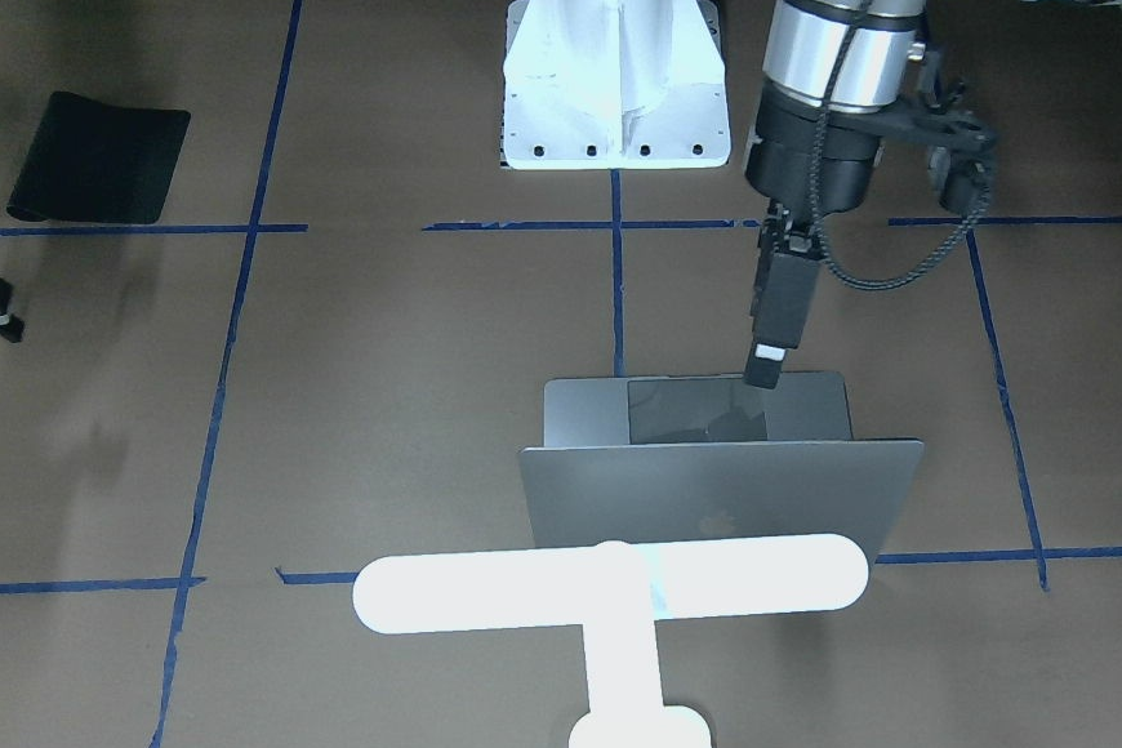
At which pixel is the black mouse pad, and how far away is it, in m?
(89, 160), 0.997 m
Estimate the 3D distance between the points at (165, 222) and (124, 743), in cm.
55.2
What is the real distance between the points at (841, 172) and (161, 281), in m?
0.778
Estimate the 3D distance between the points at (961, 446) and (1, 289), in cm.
86.9
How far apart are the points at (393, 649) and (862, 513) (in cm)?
43.0
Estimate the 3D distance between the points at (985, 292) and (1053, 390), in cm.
13.5
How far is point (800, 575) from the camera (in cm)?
48.2
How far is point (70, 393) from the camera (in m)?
0.881
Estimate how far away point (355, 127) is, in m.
1.034
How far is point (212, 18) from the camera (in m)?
1.094
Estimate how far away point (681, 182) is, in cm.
102.4
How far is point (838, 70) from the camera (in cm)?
44.7
